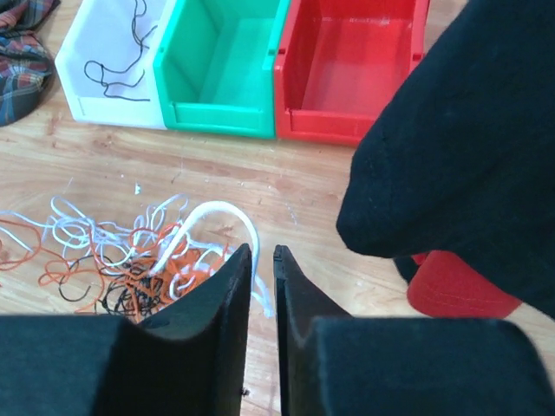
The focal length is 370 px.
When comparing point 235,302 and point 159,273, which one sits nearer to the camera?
point 235,302

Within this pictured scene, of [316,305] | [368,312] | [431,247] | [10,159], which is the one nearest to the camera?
[316,305]

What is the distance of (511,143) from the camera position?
75 millimetres

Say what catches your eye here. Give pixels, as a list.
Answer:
- black strand (115, 70)

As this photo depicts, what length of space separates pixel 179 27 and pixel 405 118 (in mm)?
351

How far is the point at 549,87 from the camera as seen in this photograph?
0.065 metres

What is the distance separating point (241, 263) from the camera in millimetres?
119

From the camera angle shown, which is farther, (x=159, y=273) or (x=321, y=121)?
(x=159, y=273)

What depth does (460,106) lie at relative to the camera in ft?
0.244

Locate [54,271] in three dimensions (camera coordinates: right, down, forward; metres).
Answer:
(-0.240, 0.069, 0.399)

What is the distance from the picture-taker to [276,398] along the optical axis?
1.014 feet

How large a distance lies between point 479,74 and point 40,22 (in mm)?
651

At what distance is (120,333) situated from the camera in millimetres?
36

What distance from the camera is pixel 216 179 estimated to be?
39.0 cm

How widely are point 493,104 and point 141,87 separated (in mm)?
449

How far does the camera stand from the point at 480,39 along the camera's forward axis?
0.216 ft

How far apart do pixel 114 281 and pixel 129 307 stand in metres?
0.036

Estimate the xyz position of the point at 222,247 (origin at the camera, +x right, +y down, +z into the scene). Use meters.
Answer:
(-0.053, 0.038, 0.362)
